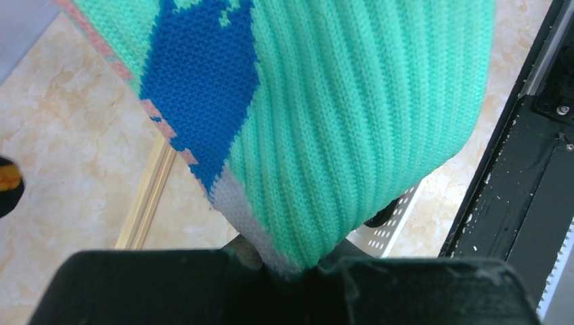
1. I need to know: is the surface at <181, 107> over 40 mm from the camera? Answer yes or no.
yes
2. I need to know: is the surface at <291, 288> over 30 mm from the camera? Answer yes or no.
yes
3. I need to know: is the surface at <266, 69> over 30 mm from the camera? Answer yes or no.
yes
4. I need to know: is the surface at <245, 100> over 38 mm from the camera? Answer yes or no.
yes
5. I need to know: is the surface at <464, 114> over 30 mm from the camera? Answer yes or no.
yes
